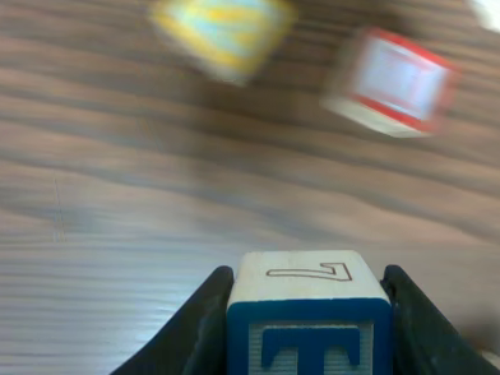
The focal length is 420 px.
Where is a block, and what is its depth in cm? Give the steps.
Pixel: (308, 304)
Opposite edges: (227, 313), (390, 313)
Size in the image = 390 - 227 = 163 px
Real size ≈ 2.9 cm
Depth = focal length · real size / size in the image = 420 · 2.9 / 163 = 7.5 cm
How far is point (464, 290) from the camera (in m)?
0.19
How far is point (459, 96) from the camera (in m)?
0.19
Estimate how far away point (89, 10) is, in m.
0.16
